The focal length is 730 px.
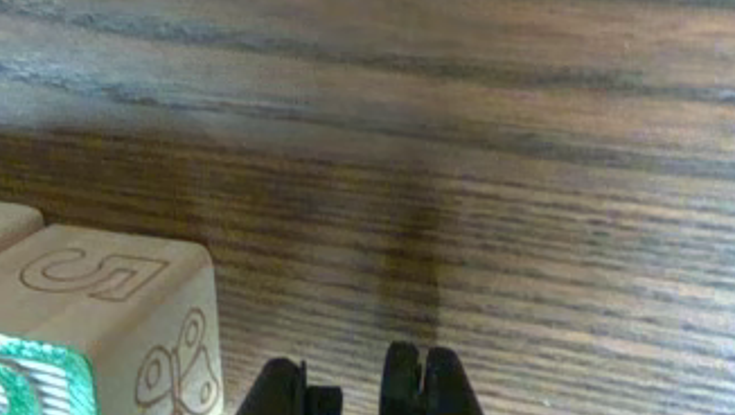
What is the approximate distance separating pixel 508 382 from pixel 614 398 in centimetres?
1.3

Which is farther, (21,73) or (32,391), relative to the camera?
(21,73)

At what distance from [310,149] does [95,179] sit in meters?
0.036

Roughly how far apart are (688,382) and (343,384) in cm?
4.6

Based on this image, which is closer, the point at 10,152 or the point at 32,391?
the point at 32,391

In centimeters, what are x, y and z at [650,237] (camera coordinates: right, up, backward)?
(3.4, -0.3, -9.2)

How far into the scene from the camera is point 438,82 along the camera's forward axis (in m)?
0.092

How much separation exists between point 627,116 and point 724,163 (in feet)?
0.039

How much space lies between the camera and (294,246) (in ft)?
0.347

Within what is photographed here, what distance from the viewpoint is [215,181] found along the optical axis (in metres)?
0.105

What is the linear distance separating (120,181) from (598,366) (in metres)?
0.073

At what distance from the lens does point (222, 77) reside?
0.099 meters

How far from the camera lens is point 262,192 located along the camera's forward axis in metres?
0.104

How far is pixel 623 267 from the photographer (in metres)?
0.094

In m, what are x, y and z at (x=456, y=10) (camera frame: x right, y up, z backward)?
(0.011, 0.024, -0.088)

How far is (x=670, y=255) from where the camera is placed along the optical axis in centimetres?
9.2

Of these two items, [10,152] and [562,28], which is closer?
[562,28]

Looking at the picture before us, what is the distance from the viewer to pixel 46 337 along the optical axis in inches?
3.37

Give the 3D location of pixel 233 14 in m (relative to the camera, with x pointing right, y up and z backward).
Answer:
(-0.018, 0.026, -0.095)

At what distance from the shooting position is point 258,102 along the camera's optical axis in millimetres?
99

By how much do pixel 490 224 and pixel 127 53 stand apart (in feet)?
0.184
